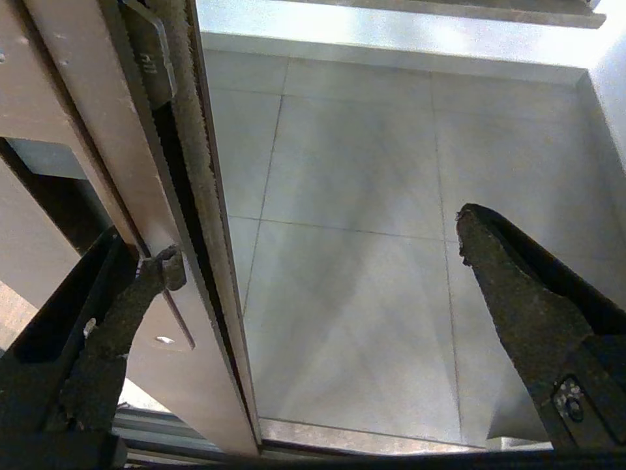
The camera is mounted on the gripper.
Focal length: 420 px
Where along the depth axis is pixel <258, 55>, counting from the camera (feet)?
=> around 6 ft
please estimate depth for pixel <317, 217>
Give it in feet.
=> around 5 ft
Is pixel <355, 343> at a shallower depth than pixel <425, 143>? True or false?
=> true
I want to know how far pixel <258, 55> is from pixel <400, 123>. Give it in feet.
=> around 2 ft
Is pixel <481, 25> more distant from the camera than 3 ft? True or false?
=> true
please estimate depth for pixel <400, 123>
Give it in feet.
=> around 5 ft
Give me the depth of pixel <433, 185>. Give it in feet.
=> around 5 ft
